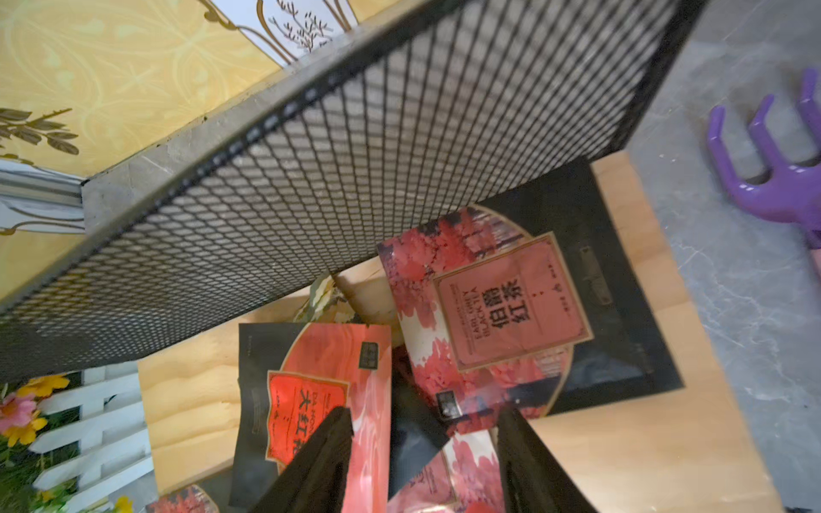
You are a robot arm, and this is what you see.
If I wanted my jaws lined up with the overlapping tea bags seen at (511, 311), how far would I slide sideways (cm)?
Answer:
3.5cm right
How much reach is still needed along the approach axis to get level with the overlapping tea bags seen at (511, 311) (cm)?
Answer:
3.1cm
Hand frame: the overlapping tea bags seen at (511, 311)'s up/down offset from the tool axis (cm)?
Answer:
1.9cm up
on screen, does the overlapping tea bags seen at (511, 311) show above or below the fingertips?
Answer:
above
